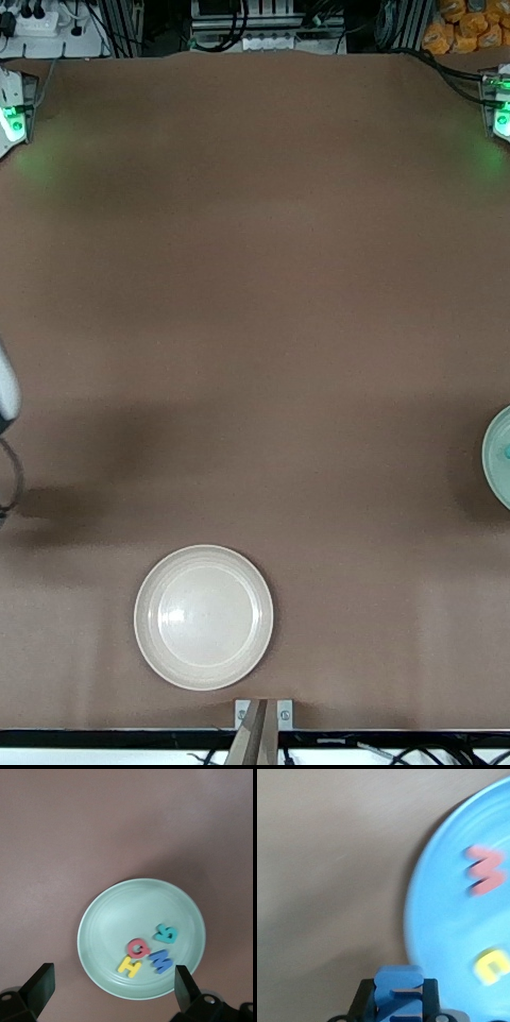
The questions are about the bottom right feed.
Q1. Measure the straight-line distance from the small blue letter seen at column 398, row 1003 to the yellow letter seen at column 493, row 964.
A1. Around 10.7 cm, point to point.

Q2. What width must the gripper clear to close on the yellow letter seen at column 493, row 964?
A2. My estimate is 2.8 cm.

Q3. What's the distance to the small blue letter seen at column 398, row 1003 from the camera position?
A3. The small blue letter seen at column 398, row 1003 sits about 15.0 cm away.

